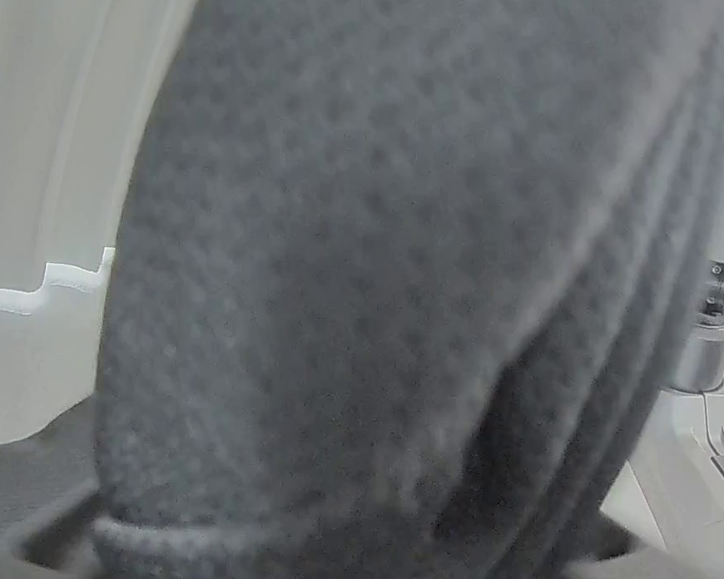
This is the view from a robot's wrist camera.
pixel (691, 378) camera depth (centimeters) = 36
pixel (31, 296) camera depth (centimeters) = 75
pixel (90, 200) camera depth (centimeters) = 81
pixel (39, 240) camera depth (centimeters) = 71
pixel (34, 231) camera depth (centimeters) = 69
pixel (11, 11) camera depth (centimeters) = 46
